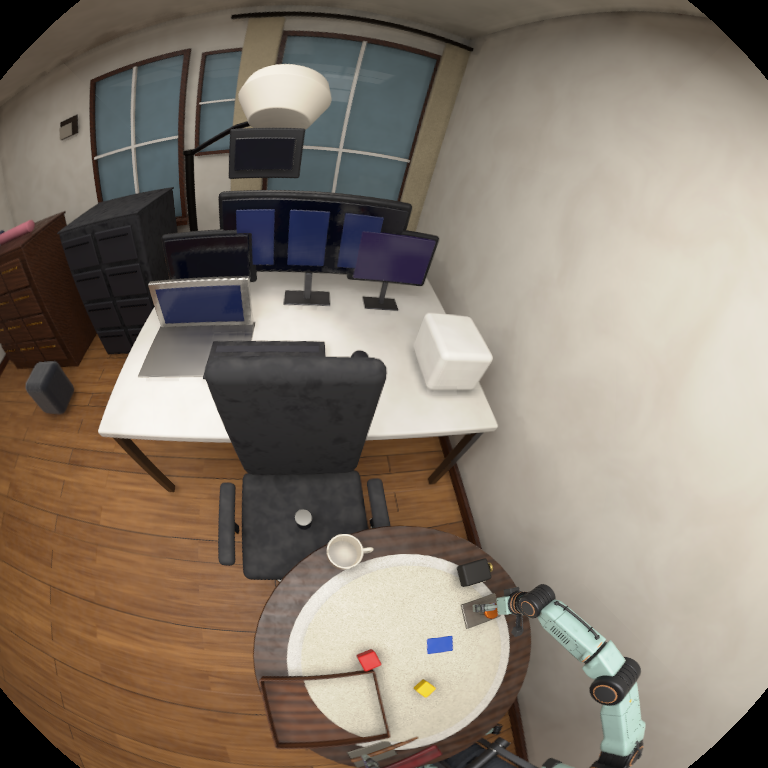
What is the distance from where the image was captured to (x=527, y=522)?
3.897 ft

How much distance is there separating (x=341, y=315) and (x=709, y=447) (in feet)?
5.428

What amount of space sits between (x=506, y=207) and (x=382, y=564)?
1.709m

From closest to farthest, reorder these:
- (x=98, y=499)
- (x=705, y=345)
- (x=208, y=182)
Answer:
(x=705, y=345) < (x=98, y=499) < (x=208, y=182)

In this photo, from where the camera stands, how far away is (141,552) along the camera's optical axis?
3.583ft

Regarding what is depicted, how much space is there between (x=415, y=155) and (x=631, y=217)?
1971 millimetres

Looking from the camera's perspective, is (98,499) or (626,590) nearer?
(626,590)

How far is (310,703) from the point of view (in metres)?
0.447

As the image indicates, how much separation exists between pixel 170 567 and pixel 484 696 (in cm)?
161.9

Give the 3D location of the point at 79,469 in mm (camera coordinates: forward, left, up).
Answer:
(1205, 2128, -598)

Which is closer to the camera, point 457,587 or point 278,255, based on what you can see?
point 457,587

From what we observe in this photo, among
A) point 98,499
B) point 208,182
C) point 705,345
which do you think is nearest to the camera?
point 705,345

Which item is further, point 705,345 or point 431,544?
point 431,544

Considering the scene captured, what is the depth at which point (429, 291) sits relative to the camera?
1.893 meters

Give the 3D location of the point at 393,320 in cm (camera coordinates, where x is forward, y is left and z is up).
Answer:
(159.3, -5.2, 34.8)

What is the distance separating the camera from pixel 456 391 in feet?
4.424

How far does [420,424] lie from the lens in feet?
3.889

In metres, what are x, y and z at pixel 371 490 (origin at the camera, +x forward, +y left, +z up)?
(1.011, 0.045, -0.382)

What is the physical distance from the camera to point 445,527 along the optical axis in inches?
65.35

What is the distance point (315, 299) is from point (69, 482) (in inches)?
86.05

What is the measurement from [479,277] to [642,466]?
1.328 metres

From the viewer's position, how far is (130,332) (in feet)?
5.604

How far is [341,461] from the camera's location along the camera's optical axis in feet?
3.391
